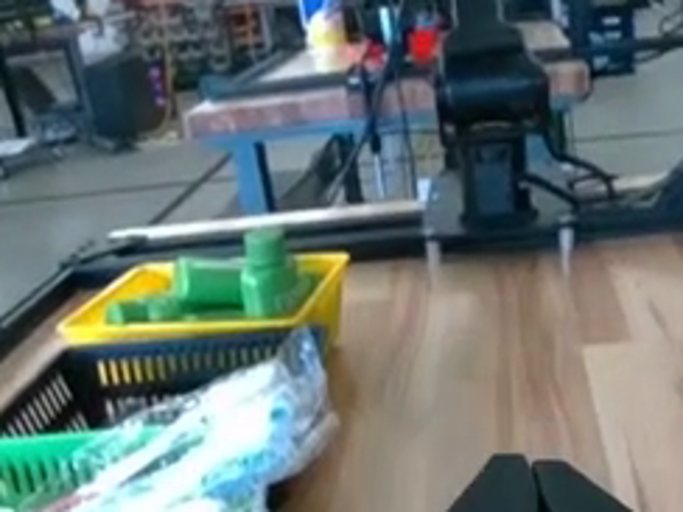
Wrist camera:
1. What is the depth value of the point at (x=202, y=398) (inches)? Roughly is fine.
15
2. Need to know the nearer one: the point at (x=387, y=250) or the point at (x=71, y=376).
point at (x=71, y=376)
3. camera distance: the point at (x=550, y=449) less than the point at (x=631, y=214)? Yes or no?
yes
